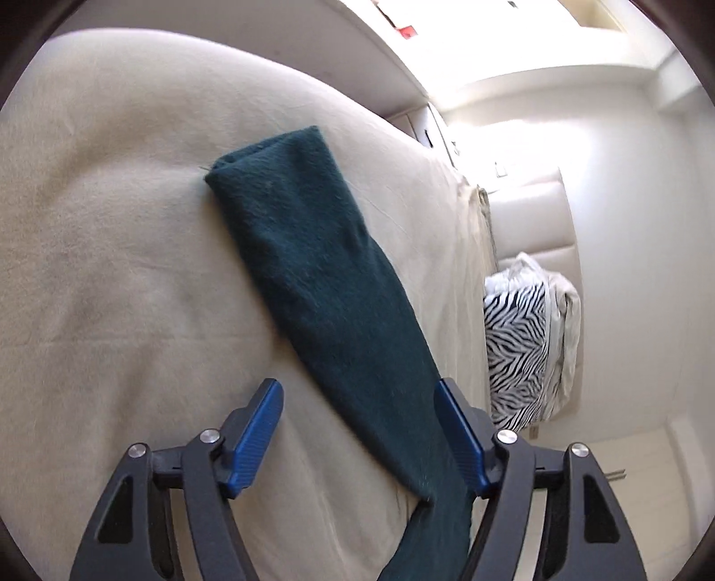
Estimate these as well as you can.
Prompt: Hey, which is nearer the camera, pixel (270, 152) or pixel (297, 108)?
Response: Looking at pixel (270, 152) and pixel (297, 108), what sits nearer the lens is pixel (270, 152).

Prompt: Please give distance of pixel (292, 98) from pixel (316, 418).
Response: The distance of pixel (292, 98) from pixel (316, 418) is about 0.19 meters.

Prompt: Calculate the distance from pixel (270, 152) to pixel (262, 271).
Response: The distance of pixel (270, 152) from pixel (262, 271) is about 0.06 meters.

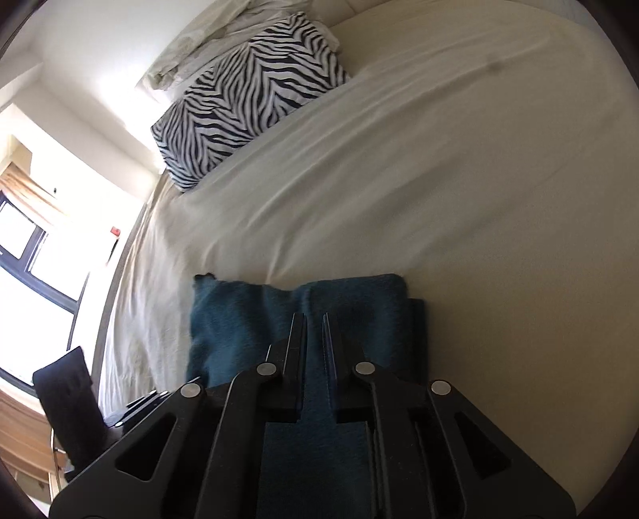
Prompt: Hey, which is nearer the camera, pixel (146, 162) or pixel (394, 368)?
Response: Looking at pixel (146, 162) and pixel (394, 368), what sits nearer the lens is pixel (394, 368).

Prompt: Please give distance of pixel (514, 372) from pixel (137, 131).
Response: The distance of pixel (514, 372) from pixel (137, 131) is about 2.47 meters.

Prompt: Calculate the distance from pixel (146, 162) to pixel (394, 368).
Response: The distance of pixel (146, 162) from pixel (394, 368) is about 2.51 meters.

